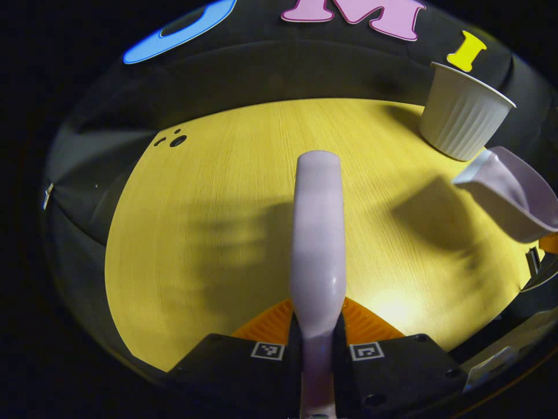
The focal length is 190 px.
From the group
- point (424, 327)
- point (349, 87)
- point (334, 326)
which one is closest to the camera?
point (334, 326)

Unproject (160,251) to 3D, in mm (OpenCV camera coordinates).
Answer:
(-206, 77, 265)

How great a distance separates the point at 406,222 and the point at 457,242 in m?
0.105

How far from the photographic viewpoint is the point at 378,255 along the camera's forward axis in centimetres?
20.9

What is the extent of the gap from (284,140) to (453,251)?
393mm

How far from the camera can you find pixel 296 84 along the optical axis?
1.384 ft

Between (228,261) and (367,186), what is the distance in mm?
248

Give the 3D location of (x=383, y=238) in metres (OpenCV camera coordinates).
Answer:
(0.140, 0.046, 0.220)

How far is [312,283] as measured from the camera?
0.098 m

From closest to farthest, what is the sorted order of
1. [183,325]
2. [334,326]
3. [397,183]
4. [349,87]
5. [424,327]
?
[334,326]
[424,327]
[183,325]
[397,183]
[349,87]

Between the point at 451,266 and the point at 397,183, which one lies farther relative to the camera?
the point at 397,183

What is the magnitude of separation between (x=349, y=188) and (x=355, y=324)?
0.767 feet

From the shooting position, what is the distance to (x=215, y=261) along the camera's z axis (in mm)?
243

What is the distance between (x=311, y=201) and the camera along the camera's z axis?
0.123m

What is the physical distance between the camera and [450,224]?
20.4 cm

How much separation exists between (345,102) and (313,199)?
522 millimetres

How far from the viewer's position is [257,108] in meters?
0.485

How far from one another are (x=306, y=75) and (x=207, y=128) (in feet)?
1.052

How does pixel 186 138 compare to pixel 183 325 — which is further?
pixel 186 138

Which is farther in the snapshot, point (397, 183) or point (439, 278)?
point (397, 183)

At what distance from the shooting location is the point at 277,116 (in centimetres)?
43.7

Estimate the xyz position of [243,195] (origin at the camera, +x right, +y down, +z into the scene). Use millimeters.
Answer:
(-59, -26, 299)

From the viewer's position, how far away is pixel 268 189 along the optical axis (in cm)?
29.7
